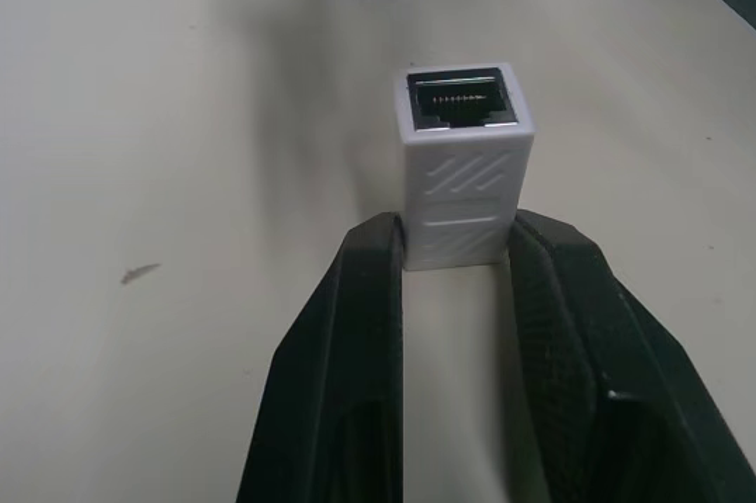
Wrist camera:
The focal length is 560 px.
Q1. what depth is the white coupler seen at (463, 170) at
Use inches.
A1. That's 3.4 inches.

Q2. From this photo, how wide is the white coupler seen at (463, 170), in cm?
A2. Around 1.9 centimeters, I'd say.

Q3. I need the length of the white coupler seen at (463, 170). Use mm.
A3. I'd guess 36 millimeters.

